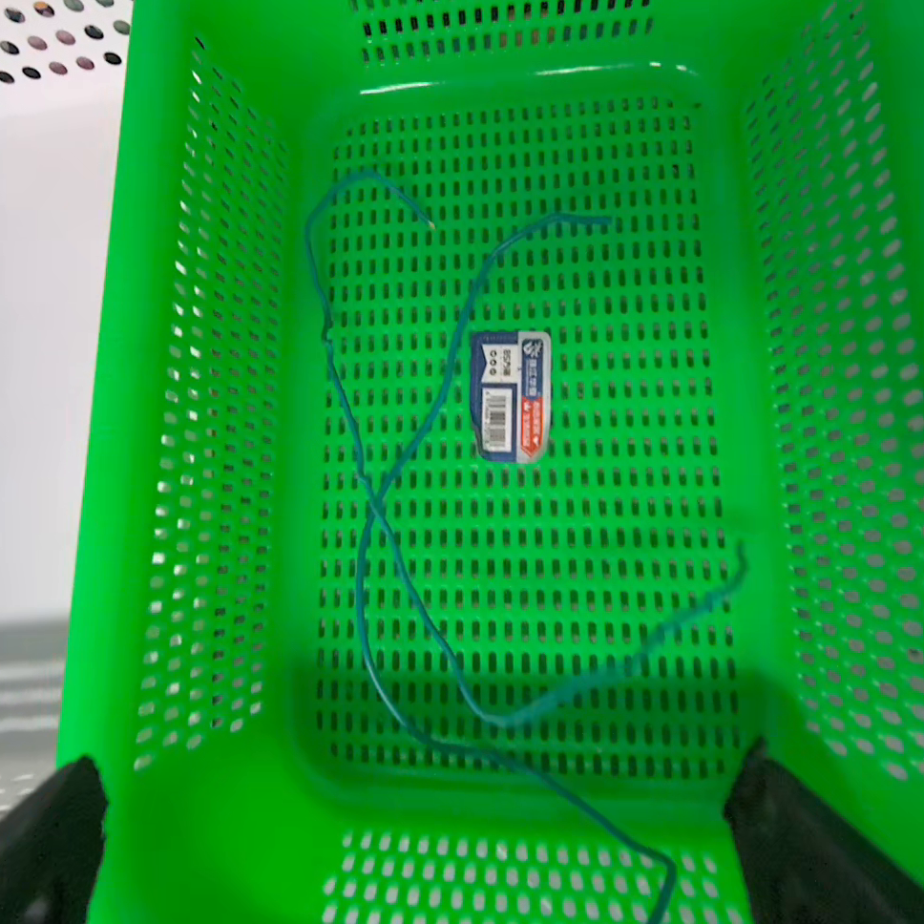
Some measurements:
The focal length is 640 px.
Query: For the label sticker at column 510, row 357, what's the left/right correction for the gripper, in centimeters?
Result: right by 5
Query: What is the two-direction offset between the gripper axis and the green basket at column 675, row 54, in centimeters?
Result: right by 12 and up by 10
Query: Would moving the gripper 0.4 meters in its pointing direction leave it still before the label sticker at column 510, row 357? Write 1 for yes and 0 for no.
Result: 0
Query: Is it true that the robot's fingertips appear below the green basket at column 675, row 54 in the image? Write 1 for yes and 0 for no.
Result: 1
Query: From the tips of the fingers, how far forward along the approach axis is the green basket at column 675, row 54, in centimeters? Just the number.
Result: 26
